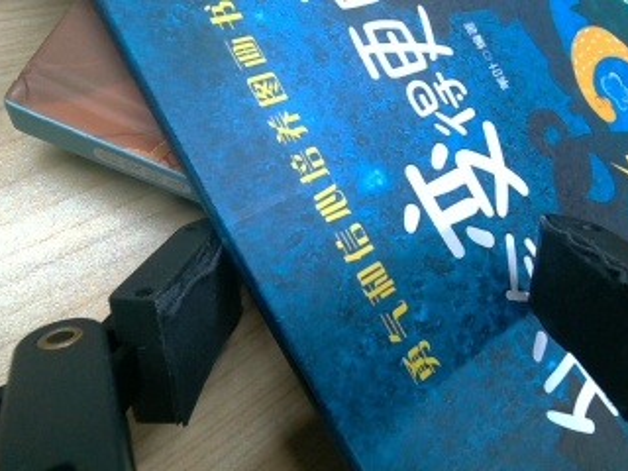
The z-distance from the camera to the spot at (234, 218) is 7.4 cm.
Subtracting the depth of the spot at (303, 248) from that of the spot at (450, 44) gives 2.6 cm.
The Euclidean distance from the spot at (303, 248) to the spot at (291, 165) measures 1.6 cm.
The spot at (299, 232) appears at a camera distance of 7.7 cm.
